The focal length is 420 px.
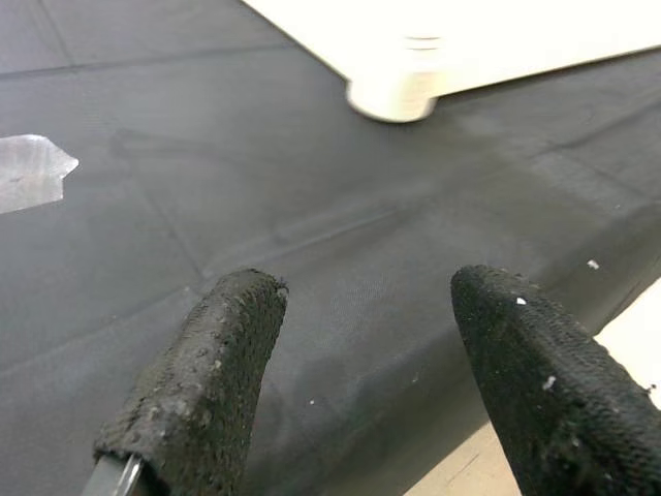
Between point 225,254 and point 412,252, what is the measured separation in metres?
0.089

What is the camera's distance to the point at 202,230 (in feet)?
0.639

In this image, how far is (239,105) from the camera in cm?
27.8

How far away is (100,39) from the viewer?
0.314 meters

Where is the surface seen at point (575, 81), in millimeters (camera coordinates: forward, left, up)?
(407, -231, 164)

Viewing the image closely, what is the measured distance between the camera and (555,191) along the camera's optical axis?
0.265m

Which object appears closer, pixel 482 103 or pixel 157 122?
pixel 157 122

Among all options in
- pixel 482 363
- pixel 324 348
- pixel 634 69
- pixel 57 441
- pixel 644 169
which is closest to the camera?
pixel 482 363

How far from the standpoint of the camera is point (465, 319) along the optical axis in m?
0.097

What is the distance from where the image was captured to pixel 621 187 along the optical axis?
0.282m

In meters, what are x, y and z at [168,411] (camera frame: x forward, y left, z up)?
(0.057, 0.023, -0.022)

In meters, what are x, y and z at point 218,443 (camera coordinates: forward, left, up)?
(0.064, 0.018, -0.030)

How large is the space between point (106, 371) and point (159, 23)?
0.321 meters

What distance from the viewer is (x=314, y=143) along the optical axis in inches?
10.26

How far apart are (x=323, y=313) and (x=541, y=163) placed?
202mm

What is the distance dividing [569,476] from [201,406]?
54mm

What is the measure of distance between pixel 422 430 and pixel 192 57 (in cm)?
30.1

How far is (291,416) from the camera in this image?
0.144 m

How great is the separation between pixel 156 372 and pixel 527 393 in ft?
0.194

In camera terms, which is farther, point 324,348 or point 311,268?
point 311,268

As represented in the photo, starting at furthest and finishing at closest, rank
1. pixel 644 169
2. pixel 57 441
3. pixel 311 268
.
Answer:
pixel 644 169 → pixel 311 268 → pixel 57 441

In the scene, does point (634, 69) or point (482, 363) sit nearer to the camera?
point (482, 363)

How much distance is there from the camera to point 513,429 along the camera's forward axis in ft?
0.242
